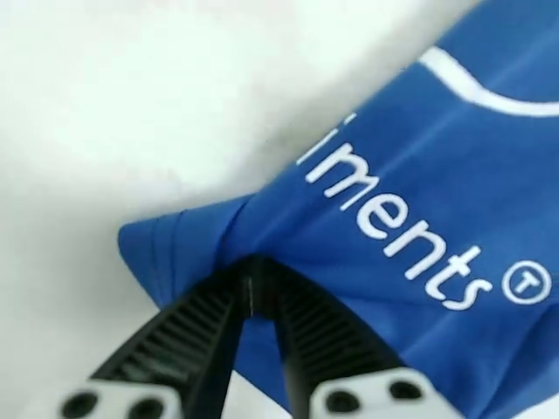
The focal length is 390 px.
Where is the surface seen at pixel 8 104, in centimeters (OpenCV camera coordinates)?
(-6.6, -2.6, 9.6)

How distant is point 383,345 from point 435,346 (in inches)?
1.90

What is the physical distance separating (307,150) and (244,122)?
0.019 m

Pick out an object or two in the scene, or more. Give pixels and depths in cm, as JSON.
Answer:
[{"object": "blue shirt", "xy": [410, 183], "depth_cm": 10.4}]

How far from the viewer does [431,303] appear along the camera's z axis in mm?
119

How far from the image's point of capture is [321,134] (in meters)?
0.105

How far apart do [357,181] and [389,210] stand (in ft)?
0.041

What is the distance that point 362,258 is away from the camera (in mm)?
114

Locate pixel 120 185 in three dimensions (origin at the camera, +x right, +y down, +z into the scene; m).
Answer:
(-0.043, -0.007, 0.108)

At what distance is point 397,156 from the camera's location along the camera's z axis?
0.100 m

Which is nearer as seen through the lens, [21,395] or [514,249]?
[514,249]

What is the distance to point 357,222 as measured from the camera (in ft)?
0.358

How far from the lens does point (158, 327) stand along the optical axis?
0.096 meters

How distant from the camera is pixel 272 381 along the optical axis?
145 mm

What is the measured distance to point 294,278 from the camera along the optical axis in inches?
4.51

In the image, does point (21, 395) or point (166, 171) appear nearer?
point (166, 171)

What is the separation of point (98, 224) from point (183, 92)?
0.047 m

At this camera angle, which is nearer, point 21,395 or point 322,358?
point 322,358
